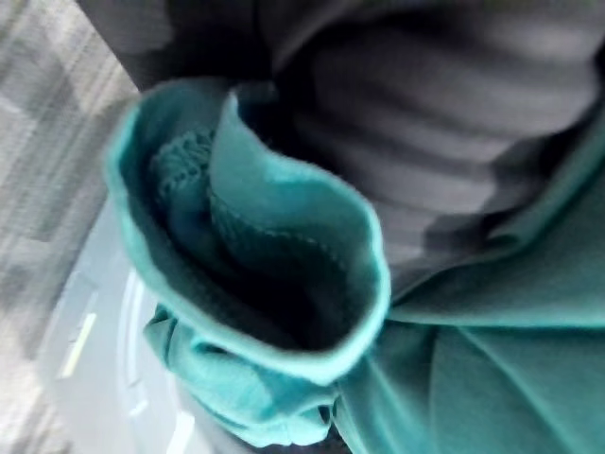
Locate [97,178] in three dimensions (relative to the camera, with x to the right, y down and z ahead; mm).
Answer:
(-361, -99, 488)

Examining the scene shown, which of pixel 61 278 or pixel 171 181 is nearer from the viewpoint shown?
pixel 171 181

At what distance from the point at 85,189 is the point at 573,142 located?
0.604m

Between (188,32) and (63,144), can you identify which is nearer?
(188,32)

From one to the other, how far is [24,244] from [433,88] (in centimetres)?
59.8

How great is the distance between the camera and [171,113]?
0.200 feet

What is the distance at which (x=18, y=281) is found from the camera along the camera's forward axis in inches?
17.37

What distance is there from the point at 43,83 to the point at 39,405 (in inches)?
21.04

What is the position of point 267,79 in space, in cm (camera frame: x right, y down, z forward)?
(-1.0, -3.6, 6.6)

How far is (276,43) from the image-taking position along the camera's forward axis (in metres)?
0.059

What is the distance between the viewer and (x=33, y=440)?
500 mm

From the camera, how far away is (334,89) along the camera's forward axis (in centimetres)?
5.8

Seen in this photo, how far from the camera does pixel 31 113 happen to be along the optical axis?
16.07 inches

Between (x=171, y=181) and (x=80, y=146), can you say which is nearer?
(x=171, y=181)

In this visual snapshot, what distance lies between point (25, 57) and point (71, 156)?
5.50 inches

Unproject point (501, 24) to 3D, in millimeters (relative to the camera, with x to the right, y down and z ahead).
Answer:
(34, -38, 50)

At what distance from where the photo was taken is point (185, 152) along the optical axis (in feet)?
0.207

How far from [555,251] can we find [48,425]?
30.57 inches

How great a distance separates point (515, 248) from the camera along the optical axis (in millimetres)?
67

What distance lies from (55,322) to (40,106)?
0.340 metres

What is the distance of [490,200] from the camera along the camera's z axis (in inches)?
2.47
